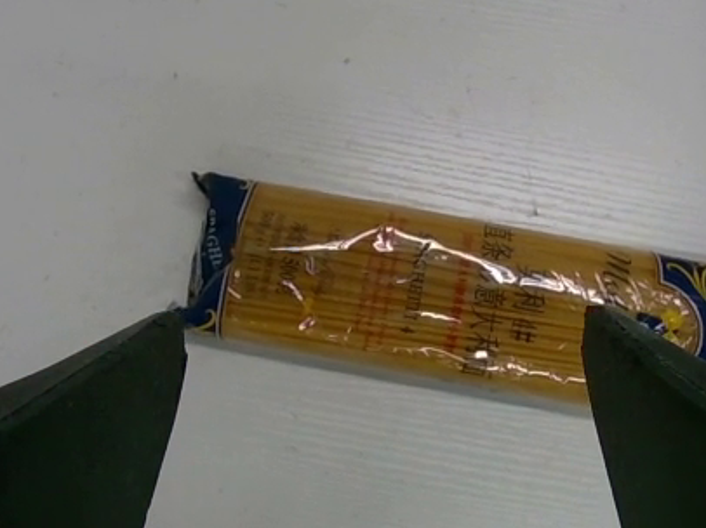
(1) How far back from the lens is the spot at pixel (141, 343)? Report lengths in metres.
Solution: about 0.130 metres
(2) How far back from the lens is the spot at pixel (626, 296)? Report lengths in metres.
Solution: about 0.310 metres
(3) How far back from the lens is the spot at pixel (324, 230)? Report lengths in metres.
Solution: about 0.315 metres
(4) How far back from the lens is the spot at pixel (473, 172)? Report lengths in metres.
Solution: about 0.343 metres
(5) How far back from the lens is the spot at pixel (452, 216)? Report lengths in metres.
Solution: about 0.324 metres
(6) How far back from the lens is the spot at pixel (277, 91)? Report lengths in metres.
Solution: about 0.350 metres
